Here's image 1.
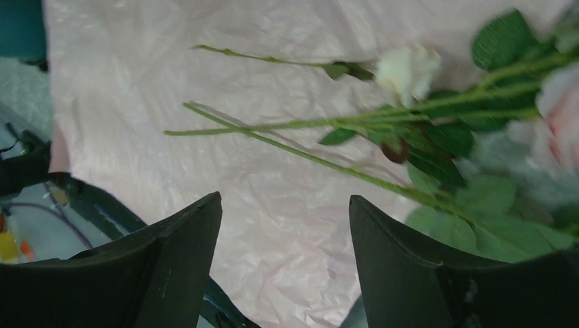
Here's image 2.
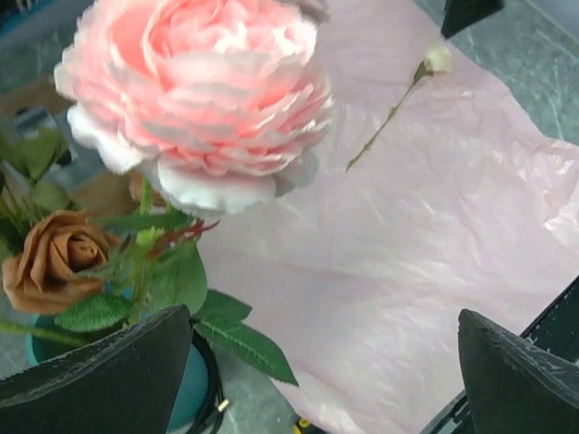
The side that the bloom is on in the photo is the left.
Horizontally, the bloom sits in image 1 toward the right.
